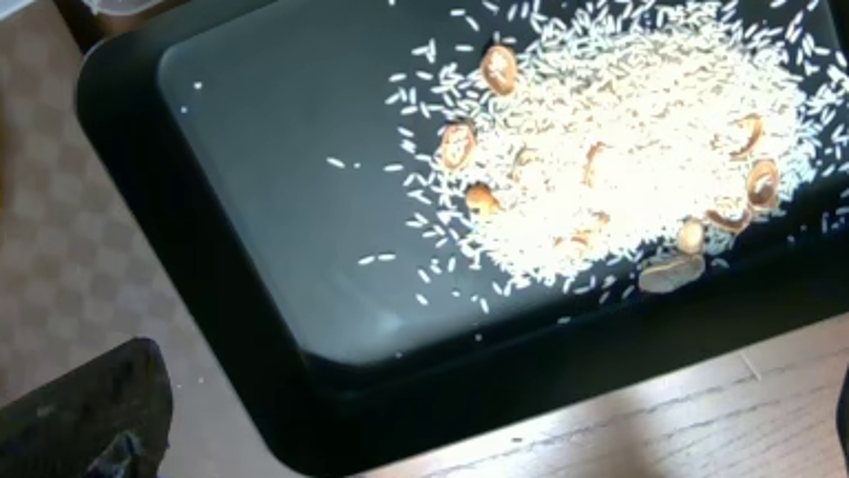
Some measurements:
> Left or right of the claw is the black tray located at [376, 377]?
(A) right
(B) left
(B) left
> How far must I push the gripper forward so the fingertips line up with the black tray located at [376, 377]?
(A) 9.5 centimeters
(B) 17.1 centimeters
(B) 17.1 centimeters
